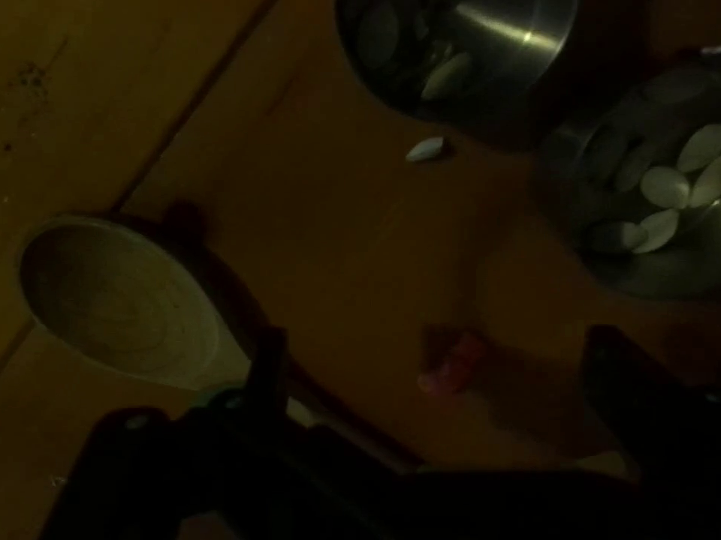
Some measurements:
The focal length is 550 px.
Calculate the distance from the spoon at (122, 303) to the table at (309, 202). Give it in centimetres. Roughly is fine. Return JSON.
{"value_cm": 8}
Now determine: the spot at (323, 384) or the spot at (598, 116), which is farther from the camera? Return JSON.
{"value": "spot at (323, 384)"}
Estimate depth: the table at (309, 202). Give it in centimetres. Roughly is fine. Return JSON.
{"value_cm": 19}
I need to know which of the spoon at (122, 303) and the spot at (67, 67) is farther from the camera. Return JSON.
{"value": "spoon at (122, 303)"}
